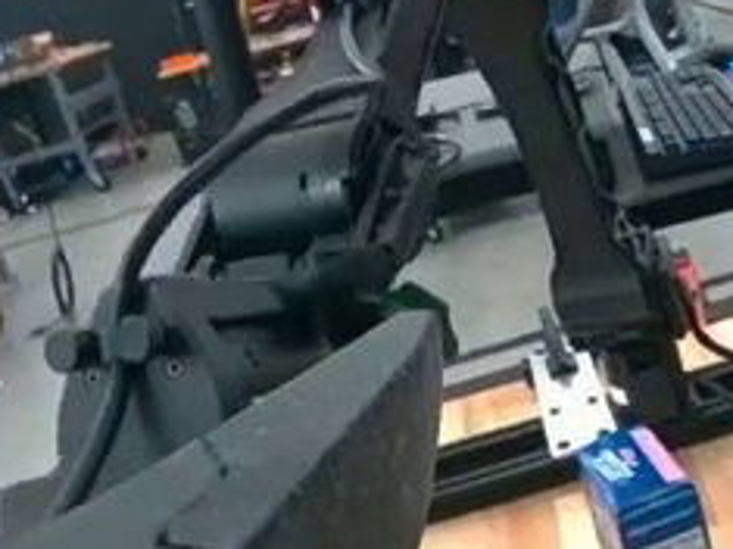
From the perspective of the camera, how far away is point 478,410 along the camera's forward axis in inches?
33.94

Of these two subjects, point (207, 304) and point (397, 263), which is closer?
point (207, 304)

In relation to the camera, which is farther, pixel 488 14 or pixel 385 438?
pixel 488 14

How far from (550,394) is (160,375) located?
1.803ft

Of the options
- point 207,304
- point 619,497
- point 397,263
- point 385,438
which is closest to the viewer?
point 385,438

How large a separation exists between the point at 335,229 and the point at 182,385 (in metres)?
0.080

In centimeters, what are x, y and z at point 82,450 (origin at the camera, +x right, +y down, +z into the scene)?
(-7.5, 4.7, 30.3)

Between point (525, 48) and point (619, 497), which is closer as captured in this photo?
point (619, 497)

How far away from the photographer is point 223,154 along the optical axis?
0.364 meters

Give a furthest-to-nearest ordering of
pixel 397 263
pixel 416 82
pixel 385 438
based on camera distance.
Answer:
1. pixel 416 82
2. pixel 397 263
3. pixel 385 438

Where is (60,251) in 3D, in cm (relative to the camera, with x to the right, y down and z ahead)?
(-141.8, -12.9, 522.8)

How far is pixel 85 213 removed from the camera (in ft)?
18.551

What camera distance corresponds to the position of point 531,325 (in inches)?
123.03

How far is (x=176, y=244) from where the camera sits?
38.0 centimetres

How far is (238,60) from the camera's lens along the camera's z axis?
1.178 metres

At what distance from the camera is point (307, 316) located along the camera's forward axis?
0.326 m

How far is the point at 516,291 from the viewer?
134.13 inches

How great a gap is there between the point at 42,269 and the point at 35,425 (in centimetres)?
180.0

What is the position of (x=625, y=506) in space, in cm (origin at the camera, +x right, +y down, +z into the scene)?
(12.1, 10.9, 46.8)

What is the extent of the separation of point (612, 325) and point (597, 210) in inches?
3.58

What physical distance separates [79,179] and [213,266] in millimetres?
5681

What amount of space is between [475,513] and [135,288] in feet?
1.549

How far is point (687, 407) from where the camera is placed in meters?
0.711
